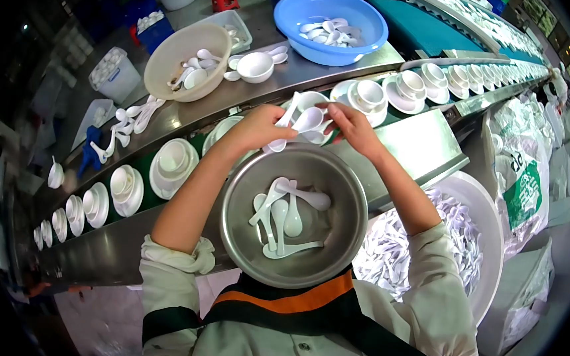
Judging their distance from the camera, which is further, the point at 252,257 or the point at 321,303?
the point at 252,257

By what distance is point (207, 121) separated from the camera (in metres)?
0.53

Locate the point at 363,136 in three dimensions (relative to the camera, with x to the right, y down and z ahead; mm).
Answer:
(129, -68, 316)

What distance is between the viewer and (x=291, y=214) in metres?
0.41

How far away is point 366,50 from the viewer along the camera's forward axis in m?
0.42

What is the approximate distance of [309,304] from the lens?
238 millimetres

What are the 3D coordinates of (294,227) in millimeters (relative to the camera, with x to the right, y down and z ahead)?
(19, 100, 405)

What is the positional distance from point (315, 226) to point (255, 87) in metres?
0.41

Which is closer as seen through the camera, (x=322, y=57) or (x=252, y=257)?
(x=252, y=257)

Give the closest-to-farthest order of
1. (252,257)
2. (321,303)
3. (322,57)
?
1. (321,303)
2. (252,257)
3. (322,57)

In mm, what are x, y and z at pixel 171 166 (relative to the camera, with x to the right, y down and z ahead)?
(-300, -26, 479)

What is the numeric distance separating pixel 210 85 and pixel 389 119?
49.6cm

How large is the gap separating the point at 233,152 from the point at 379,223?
0.68 metres

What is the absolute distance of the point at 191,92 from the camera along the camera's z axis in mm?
446

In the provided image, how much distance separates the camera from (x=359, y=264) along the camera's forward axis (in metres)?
0.75

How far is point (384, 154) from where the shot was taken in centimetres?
30.9

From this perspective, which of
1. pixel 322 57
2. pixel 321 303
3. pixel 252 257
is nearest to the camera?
pixel 321 303

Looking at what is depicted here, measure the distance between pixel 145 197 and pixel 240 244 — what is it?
16.84 inches

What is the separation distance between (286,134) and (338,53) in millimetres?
308

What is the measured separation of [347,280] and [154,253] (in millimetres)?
275

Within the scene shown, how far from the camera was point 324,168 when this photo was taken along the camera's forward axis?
1.388 feet

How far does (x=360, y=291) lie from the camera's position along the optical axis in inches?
8.77
